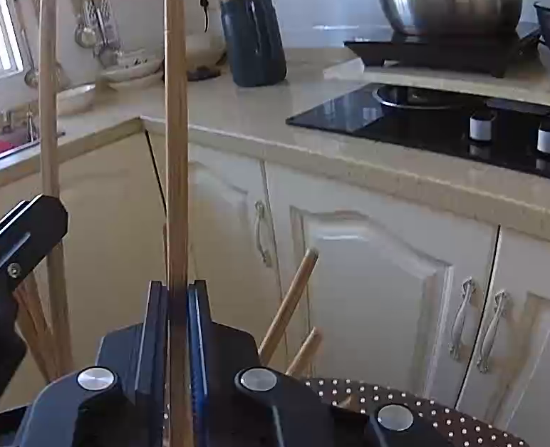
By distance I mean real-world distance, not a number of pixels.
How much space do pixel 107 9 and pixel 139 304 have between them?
102.4cm

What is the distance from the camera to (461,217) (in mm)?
494

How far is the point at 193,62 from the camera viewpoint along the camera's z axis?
1381 millimetres

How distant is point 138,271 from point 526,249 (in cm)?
92.5

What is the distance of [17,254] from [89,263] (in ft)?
3.080

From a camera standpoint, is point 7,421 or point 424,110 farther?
point 424,110

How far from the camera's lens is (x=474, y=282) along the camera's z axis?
1.697ft

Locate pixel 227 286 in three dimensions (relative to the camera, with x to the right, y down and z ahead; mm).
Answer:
(-111, 152, 1049)

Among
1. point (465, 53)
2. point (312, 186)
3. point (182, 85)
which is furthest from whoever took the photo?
point (312, 186)

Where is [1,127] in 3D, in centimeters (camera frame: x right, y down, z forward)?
(-83.0, -28.7, 113.7)

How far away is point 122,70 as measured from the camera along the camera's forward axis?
4.245ft

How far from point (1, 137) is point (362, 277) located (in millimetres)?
1030

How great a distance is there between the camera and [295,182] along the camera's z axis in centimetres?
69.4

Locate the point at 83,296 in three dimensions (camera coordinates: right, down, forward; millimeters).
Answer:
(-465, 190, 1009)

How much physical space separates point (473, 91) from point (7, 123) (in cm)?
124.2

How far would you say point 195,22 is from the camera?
5.022 ft

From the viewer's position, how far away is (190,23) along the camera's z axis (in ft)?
5.010

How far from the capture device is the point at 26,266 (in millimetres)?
133

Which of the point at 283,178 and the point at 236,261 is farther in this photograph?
the point at 236,261

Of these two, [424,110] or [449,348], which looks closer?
[449,348]

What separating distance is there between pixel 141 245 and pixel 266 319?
373 mm

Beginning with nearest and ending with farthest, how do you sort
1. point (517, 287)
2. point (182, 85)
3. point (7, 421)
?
1. point (7, 421)
2. point (182, 85)
3. point (517, 287)

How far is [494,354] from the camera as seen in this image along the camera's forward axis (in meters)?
0.528
